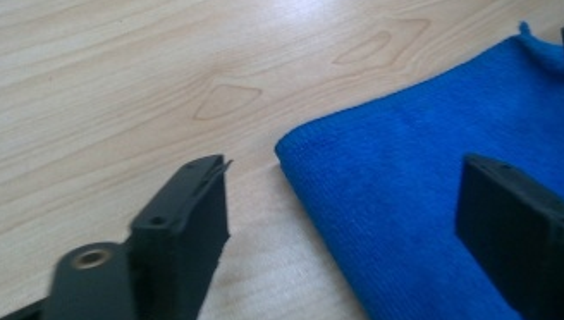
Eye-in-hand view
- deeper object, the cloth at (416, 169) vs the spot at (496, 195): the cloth at (416, 169)
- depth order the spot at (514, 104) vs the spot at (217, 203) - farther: the spot at (514, 104)
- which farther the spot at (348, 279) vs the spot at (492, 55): the spot at (492, 55)
